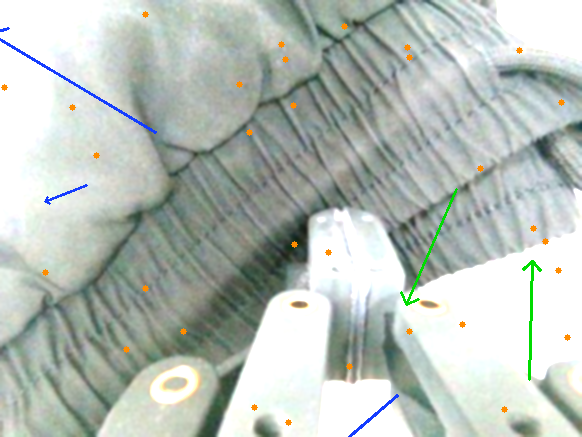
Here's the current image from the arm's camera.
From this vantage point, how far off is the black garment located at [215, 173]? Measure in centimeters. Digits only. 10.1
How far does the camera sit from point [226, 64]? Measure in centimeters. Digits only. 9.5
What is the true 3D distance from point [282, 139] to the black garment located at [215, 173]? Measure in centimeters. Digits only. 1.9
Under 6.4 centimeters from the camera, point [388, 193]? No.
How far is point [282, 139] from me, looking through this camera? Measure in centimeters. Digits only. 9.9
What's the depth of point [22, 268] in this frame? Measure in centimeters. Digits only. 9.9
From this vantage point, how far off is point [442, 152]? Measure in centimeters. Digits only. 9.3
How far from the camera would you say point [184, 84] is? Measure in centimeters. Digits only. 9.5
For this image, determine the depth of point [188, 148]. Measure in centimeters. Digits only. 9.9
